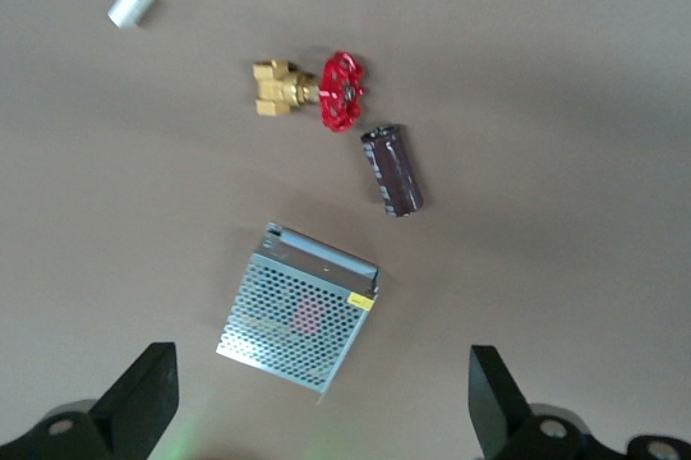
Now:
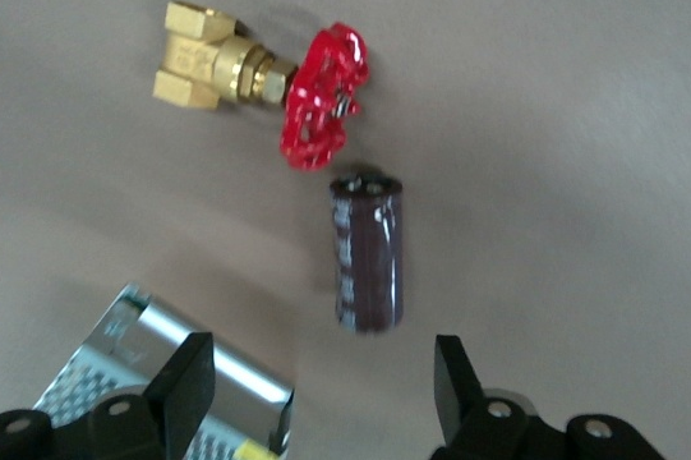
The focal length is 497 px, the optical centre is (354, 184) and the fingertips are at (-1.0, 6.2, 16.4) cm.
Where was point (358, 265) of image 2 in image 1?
[385, 177]
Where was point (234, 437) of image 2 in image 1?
[345, 291]
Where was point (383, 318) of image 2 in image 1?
[408, 203]
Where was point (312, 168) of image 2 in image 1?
[344, 129]
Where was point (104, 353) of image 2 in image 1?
[265, 256]
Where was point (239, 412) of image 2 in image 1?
[346, 280]
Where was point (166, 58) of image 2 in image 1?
[259, 93]
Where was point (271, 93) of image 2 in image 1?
[314, 97]
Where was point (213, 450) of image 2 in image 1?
[336, 300]
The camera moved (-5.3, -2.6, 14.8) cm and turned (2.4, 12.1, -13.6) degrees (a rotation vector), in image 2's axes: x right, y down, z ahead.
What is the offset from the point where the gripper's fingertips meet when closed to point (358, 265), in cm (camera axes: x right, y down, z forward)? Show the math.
Same point in image 1: (385, 177)
Lens distortion: small
Without the rotation = (385, 177) rotated by (-2.4, -12.1, 13.6) degrees = (279, 193)
Disparity in x = 279 − 358 = -79 px
Pixels from centre = 279 − 354 = -75 px
Depth = (focal length × move right − pixels from centre × move ahead) / disparity = (497 × (-5.3) − (-75) × 14.8) / (-79) = (-2634.1 − (-1110)) / (-79) = -1524.1 / (-79) = 19.3 cm
Right of the camera = (x − centre x) × depth / focal length = (358 − 354) × 19.3 / 497 = 0.2 cm
Down from the camera = (y − centre y) × depth / focal length = (265 − 184) × 19.3 / 497 = 3.1 cm
Offset = (right, down, depth) − fingertips = (0.2, 3.1, 19.3) − (-1.0, 6.2, 16.4) = (1.2, -3.1, 2.9) cm
Between the fingers? no
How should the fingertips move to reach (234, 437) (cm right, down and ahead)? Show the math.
Same point in image 1: (345, 291)
Lens distortion: small
Without the rotation = (345, 291) rotated by (-2.4, -12.1, 13.6) degrees = (209, 299)
Disparity in y = 299 − 437 = -138 px
Pixels from centre = 299 − 184 = 115 px
Depth = (focal length × move down − pixels from centre × move ahead) / disparity = (497 × (-2.6) − 115 × 14.8) / (-138) = (-1292.2 − 1702) / (-138) = -2994.2 / (-138) = 21.7 cm
Right of the camera ≈ -5.3 cm
Down from the camera ≈ 11.2 cm
Offset = (right, down, depth) − fingertips = (-5.3, 11.2, 21.7) − (-1.0, 6.2, 16.4) = (-4.3, 5.0, 5.3) cm
Between the fingers? no
